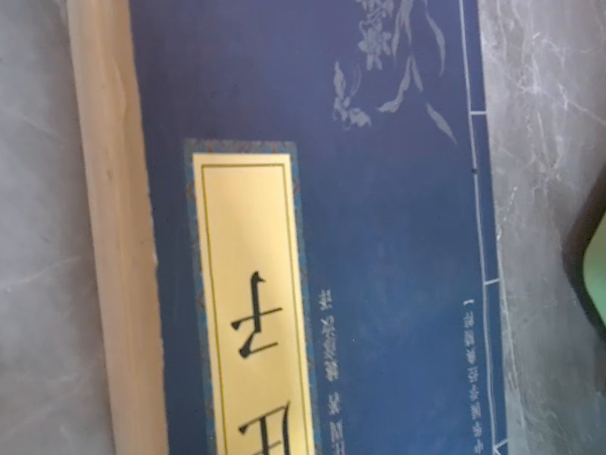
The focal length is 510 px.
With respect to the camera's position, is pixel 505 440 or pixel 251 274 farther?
pixel 505 440

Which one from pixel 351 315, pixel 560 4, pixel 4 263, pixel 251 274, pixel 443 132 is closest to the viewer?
pixel 4 263

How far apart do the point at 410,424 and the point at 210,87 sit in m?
0.103

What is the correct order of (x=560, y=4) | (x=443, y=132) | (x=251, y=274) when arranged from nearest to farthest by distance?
(x=251, y=274), (x=443, y=132), (x=560, y=4)

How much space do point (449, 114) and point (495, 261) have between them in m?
0.049

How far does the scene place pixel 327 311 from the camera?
0.422ft

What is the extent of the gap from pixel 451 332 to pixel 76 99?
4.92 inches

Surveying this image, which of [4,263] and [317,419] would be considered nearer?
[4,263]

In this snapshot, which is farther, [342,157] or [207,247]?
[342,157]

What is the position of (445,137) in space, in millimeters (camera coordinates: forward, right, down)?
(172, 40, -25)

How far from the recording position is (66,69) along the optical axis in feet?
0.333

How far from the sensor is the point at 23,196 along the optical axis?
0.093 meters

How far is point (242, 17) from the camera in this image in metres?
0.117

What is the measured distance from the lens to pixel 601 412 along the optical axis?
248mm

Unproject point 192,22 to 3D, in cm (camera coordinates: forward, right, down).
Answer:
(10.6, -2.4, -4.0)

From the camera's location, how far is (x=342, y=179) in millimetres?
137

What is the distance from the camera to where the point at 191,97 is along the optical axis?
103 millimetres

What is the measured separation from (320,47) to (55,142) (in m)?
0.070

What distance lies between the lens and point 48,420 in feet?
0.308

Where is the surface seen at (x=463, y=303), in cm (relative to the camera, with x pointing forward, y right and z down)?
(17.2, 4.6, 2.3)

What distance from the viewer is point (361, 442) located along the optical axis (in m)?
0.135

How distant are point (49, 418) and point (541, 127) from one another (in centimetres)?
20.2

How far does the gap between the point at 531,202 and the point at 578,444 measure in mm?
95
